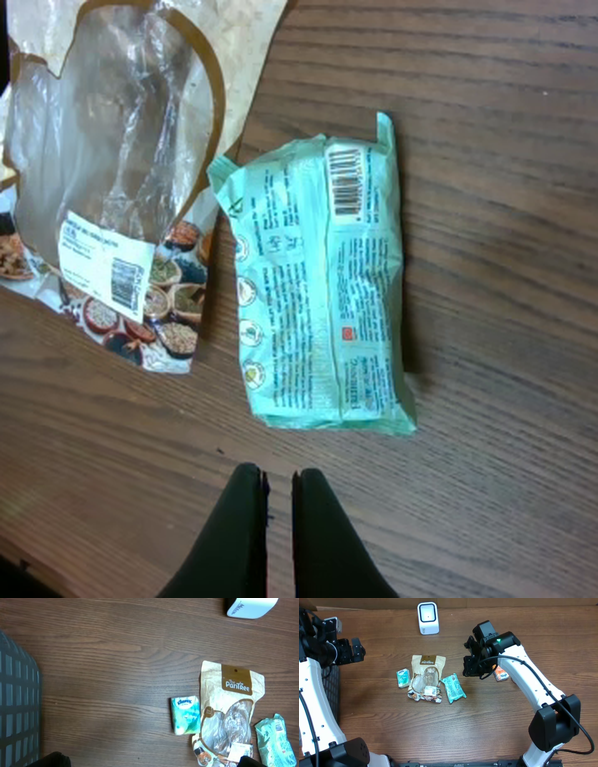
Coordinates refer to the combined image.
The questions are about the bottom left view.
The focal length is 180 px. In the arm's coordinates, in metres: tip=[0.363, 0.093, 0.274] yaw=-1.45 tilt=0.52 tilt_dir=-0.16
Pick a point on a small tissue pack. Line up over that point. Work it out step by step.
Small tissue pack: at (185, 714)
Where the gripper would land: (130, 721)
Error right in the picture ~ 0.109 m
Error up in the picture ~ 0.015 m
Picture right, in the arm's axes = (cos(yaw), sin(yaw)) = (cos(-1.45), sin(-1.45)) = (0.121, -0.993)
Picture up, in the arm's axes = (-sin(yaw), cos(yaw)) = (0.993, 0.121)
Move = error right * picture right + error up * picture up = 0.109 * (0.121, -0.993) + 0.015 * (0.993, 0.121) = (0.028, -0.106) m
Target = tip + move = (0.363, 0.093) + (0.028, -0.106) = (0.391, -0.013) m
Length of the move = sqrt(0.028**2 + (-0.106)**2) = 0.110 m
Lined up already (within 0.02 m)? 0.110 >= 0.02, so no
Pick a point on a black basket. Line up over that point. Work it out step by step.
Black basket: at (0, 709)
Where the gripper would land: (130, 721)
Error right in the picture ~ -0.151 m
Error up in the picture ~ 0.025 m
Picture right, in the arm's axes = (cos(yaw), sin(yaw)) = (cos(-1.45), sin(-1.45)) = (0.121, -0.993)
Picture up, in the arm's axes = (-sin(yaw), cos(yaw)) = (0.993, 0.121)
Move = error right * picture right + error up * picture up = -0.151 * (0.121, -0.993) + 0.025 * (0.993, 0.121) = (0.007, 0.153) m
Target = tip + move = (0.363, 0.093) + (0.007, 0.153) = (0.370, 0.246) m
Length of the move = sqrt(0.007**2 + 0.153**2) = 0.153 m
Lined up already (within 0.02 m)? 0.153 >= 0.02, so no
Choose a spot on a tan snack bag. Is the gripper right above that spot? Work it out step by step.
Tan snack bag: at (229, 709)
Where the gripper would land: (130, 721)
Error right in the picture ~ 0.206 m
Error up in the picture ~ 0.025 m
Picture right, in the arm's axes = (cos(yaw), sin(yaw)) = (cos(-1.45), sin(-1.45)) = (0.121, -0.993)
Picture up, in the arm's axes = (-sin(yaw), cos(yaw)) = (0.993, 0.121)
Move = error right * picture right + error up * picture up = 0.206 * (0.121, -0.993) + 0.025 * (0.993, 0.121) = (0.050, -0.202) m
Target = tip + move = (0.363, 0.093) + (0.050, -0.202) = (0.413, -0.109) m
Length of the move = sqrt(0.050**2 + (-0.202)**2) = 0.208 m
Lined up (within 0.02 m)? 0.208 >= 0.02, so no
